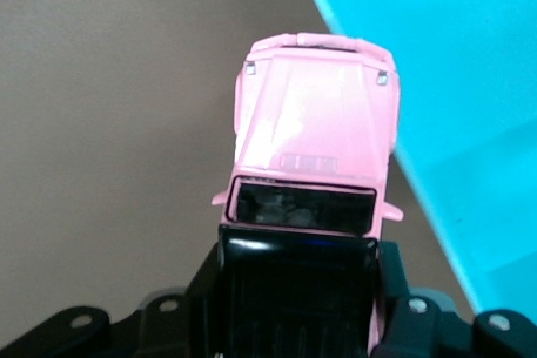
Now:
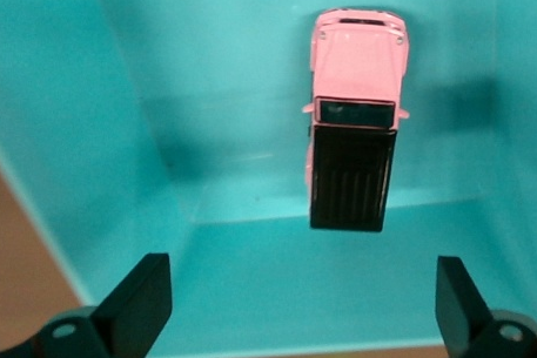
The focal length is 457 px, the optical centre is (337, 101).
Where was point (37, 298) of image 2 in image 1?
out of view
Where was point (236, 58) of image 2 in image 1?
[504, 100]
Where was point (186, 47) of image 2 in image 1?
[461, 104]
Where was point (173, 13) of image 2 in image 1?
[447, 78]
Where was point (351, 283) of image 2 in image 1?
out of view
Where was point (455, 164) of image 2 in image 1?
out of view
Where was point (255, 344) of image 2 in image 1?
out of view
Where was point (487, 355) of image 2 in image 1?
on the gripper
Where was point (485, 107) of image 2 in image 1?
out of view
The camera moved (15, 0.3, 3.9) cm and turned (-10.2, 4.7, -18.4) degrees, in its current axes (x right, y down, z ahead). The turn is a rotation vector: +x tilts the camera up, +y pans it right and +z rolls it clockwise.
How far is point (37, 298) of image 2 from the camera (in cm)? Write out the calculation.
In image 1: out of view, so can't triangulate
Depth ≈ 37.7 cm
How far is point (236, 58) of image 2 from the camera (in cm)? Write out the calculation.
In image 1: (504, 100)
Lens distortion: small
Without the rotation = (504, 100) rotated by (10.2, -4.7, 18.4) degrees = (469, 67)
Shift in x = 469 − 236 = 233 px
Pixels from centre = 469 − 337 = 132 px
Depth = (focal length × move right − pixels from centre × move ahead) ÷ shift = (457 × 15 − 132 × 3.9) ÷ 233 = (6855 − 514.8) ÷ 233 = 6340.2 ÷ 233 = 27.2 cm
